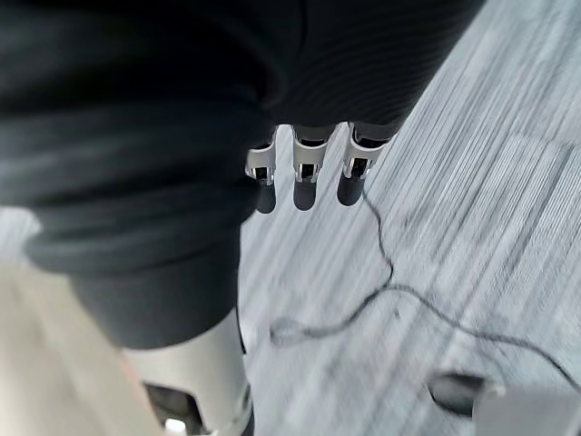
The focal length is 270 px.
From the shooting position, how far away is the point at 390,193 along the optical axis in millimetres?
587

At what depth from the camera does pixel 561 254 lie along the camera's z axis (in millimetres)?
445

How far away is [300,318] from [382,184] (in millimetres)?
348

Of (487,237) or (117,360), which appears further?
(117,360)

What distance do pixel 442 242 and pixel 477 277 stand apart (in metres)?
0.081

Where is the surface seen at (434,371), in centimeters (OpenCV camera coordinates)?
(27.1, 25.6, 49.0)

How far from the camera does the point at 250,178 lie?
0.062 m

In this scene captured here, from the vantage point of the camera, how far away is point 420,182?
0.564 m

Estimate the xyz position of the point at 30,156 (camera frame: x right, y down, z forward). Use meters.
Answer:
(-0.038, -0.011, 0.041)

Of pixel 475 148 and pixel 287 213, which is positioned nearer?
pixel 475 148

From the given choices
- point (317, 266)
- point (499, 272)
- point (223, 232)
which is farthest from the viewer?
point (317, 266)

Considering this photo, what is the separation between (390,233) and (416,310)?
156 mm

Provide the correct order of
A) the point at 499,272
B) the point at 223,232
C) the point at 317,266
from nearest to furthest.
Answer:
1. the point at 223,232
2. the point at 499,272
3. the point at 317,266

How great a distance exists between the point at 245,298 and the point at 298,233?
21.3 centimetres

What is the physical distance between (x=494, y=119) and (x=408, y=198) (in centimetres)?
20.8

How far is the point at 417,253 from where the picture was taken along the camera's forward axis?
545 mm

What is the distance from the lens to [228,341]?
7.1 cm

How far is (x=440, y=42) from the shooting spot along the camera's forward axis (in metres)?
0.055

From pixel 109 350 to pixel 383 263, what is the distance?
771 millimetres

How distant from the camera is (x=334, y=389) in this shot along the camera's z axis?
0.559m

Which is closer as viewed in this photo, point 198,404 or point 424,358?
point 198,404

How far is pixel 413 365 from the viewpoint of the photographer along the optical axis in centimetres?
50.9

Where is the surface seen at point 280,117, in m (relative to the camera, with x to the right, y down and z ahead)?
(-0.001, -0.027, 0.067)
